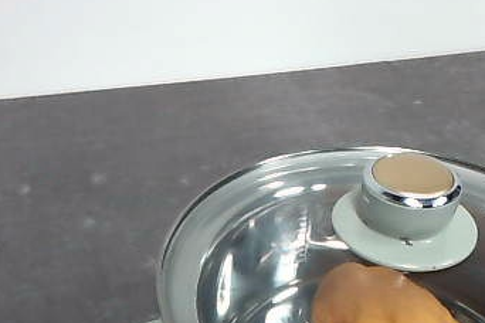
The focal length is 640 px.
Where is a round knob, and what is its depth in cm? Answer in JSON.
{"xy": [410, 194], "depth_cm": 28.4}
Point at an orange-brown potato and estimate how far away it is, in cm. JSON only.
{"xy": [387, 320], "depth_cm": 31.5}
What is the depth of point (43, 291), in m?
0.496
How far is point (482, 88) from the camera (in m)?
0.855
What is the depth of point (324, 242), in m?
0.416
